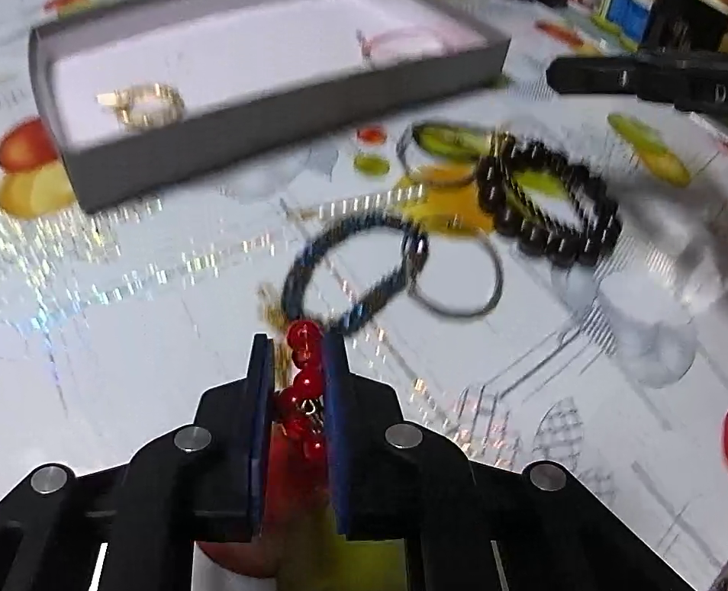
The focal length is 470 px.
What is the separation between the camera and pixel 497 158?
9.30 inches

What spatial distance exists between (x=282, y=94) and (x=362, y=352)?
123 millimetres

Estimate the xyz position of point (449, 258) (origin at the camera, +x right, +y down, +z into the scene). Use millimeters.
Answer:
(37, -15, 200)

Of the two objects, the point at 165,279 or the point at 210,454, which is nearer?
the point at 210,454

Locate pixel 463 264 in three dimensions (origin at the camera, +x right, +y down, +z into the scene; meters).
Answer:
(0.043, -0.013, 0.200)

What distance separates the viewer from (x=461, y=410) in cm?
16.0

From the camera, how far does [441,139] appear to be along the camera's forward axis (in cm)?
25.4

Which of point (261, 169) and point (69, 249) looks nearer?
point (69, 249)

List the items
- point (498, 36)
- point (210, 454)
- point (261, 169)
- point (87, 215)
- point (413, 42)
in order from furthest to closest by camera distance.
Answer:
point (413, 42)
point (498, 36)
point (261, 169)
point (87, 215)
point (210, 454)

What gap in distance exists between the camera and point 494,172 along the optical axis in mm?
227

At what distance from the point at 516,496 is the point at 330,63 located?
292 millimetres

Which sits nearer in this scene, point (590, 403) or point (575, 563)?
point (575, 563)

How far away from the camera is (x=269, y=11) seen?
0.33 m

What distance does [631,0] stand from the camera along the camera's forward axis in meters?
0.41

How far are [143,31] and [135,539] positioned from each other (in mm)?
360

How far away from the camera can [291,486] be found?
13.5 centimetres

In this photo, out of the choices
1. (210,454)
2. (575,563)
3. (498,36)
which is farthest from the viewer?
(498,36)

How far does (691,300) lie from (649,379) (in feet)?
0.22

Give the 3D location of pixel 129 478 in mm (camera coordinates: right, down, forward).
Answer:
(-35, 30, 63)

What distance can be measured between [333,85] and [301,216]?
0.07 m

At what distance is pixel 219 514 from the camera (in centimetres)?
6.5

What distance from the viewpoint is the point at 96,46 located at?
0.27 m

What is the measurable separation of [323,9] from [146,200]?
0.27 metres
